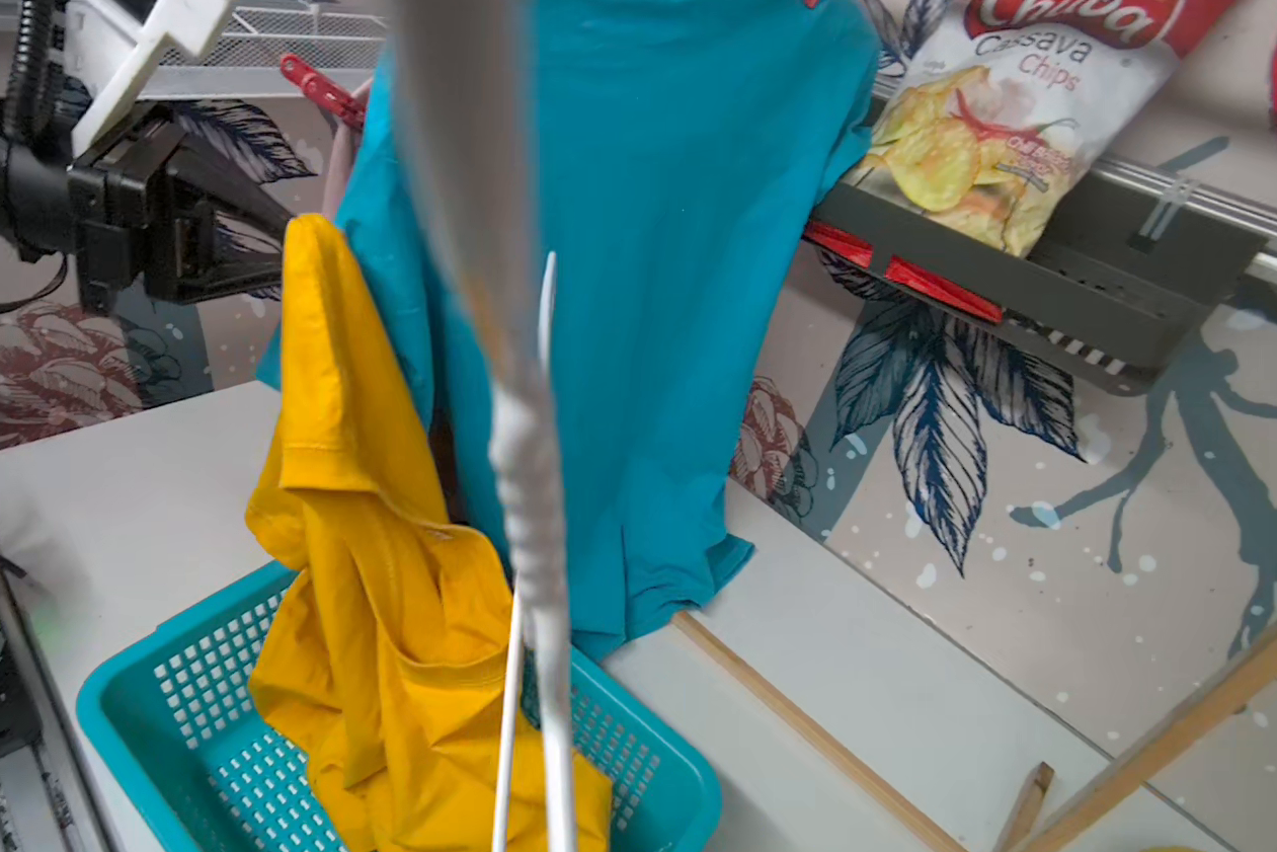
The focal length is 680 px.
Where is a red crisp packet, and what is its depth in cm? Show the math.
Pixel: (1072, 20)
Edges: (953, 0), (1138, 110)
Apparent size = √((1138 − 953)² + (110 − 0)²) = 215 px
Real size ≈ 16.3 cm
Distance = focal length × real size / apparent size = 680 × 16.3 / 215 = 51.6 cm
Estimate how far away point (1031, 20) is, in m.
0.508
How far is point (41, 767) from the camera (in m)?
0.497
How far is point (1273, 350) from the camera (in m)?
0.523
